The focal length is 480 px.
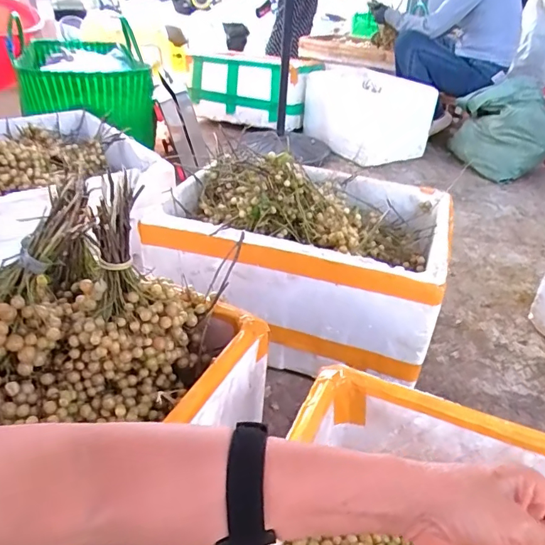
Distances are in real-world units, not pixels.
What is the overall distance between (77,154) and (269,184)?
492mm

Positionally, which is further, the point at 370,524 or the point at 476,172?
the point at 476,172

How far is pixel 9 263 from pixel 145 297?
161 mm

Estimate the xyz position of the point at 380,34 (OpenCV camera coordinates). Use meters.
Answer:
(0.469, -1.029, 2.058)

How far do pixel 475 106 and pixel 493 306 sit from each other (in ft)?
3.38

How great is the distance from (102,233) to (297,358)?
0.52 metres

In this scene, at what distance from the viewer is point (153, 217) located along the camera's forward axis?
0.90m

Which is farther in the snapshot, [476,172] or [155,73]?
[476,172]

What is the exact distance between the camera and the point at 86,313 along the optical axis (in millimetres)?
596

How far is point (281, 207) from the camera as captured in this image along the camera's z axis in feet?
3.10

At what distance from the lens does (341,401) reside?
636mm

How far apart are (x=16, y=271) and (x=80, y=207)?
0.10 meters

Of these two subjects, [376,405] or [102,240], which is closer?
[102,240]

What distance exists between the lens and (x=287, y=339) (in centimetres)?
91.6

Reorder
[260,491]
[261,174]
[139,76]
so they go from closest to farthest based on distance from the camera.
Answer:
[260,491]
[261,174]
[139,76]

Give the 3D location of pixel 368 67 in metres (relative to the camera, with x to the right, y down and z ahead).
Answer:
(0.405, -0.867, 2.011)

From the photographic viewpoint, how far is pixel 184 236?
89.4cm

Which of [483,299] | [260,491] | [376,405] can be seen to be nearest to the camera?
[260,491]

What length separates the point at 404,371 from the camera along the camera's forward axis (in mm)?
861

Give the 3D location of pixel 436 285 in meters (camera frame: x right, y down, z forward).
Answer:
(0.269, 0.021, 0.781)

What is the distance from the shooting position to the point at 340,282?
2.736 feet

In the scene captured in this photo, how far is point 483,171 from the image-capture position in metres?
1.87

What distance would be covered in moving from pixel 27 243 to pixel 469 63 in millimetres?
1863
